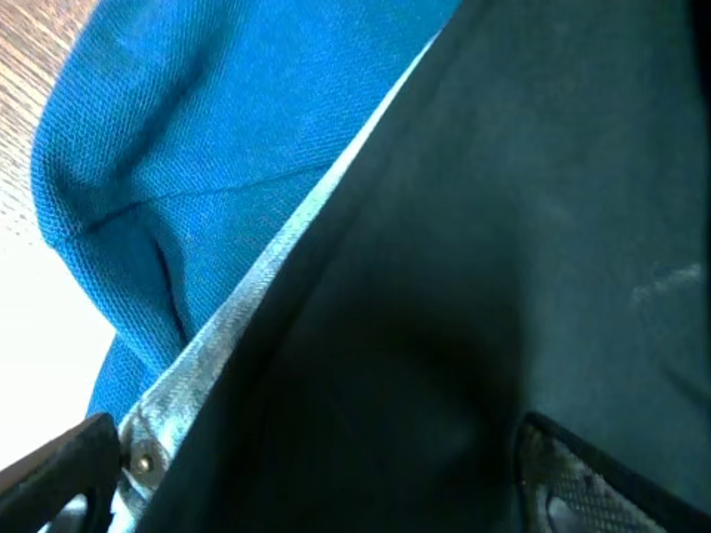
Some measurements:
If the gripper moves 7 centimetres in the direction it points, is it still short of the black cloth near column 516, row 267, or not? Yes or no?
No.
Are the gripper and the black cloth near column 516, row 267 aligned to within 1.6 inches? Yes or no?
No.
